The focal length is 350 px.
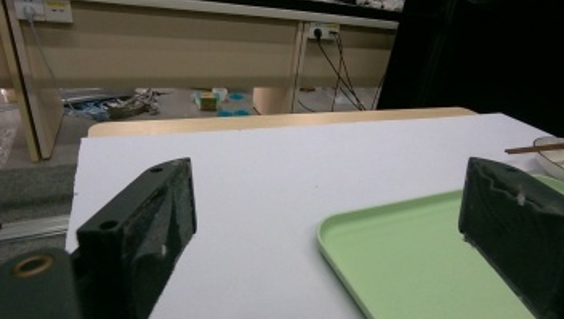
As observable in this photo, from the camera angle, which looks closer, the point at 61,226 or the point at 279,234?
the point at 279,234

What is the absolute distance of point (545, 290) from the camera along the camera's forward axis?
7.0cm

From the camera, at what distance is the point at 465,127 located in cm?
66.3

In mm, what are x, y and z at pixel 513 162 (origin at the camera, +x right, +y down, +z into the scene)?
(365, 5, 525)

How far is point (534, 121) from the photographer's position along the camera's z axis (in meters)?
1.131

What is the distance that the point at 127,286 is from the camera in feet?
0.232

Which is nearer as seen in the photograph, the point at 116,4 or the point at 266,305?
the point at 266,305

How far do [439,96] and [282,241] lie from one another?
4.715 feet

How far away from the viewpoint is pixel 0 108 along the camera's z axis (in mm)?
2060

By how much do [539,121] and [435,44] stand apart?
554 millimetres

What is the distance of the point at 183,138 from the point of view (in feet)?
1.517

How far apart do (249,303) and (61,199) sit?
4.874 feet

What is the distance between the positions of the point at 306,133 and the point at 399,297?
30.5 centimetres

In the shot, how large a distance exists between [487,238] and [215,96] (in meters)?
2.235

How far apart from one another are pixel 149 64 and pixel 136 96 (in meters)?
0.813

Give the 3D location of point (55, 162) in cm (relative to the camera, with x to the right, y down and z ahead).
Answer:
(-105.4, 1.4, 167.3)

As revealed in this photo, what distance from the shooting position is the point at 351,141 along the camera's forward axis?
0.526m

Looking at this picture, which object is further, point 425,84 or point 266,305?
point 425,84

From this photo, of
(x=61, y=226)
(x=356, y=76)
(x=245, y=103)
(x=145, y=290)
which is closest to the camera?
(x=145, y=290)

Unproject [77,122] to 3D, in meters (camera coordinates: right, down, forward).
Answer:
(-1.166, -0.212, 2.045)

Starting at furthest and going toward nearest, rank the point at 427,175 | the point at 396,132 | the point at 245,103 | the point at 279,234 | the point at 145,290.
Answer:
the point at 245,103 → the point at 396,132 → the point at 427,175 → the point at 279,234 → the point at 145,290

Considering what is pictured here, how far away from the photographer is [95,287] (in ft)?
0.232

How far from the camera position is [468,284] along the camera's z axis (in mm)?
293
